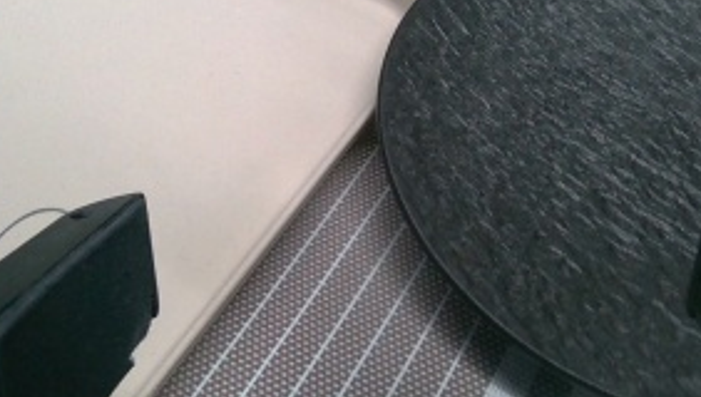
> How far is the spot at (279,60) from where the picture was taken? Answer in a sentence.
The distance from the camera to the spot at (279,60) comes out to 23.3 centimeters.
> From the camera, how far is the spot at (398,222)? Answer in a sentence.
From the viewpoint of this photo, the spot at (398,222) is 19.6 centimeters away.
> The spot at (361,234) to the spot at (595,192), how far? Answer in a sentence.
Taking depth into account, the spot at (361,234) and the spot at (595,192) are 8.4 centimeters apart.
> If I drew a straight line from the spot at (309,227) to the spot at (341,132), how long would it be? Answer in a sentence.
The spot at (341,132) lies at a distance from the spot at (309,227) of about 4.2 centimeters.
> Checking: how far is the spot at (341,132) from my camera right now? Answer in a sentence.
The spot at (341,132) sits 21.5 centimeters from the camera.
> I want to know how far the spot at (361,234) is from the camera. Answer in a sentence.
The depth of the spot at (361,234) is 19.5 centimeters.
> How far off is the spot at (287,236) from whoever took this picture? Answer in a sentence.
The depth of the spot at (287,236) is 19.5 centimeters.
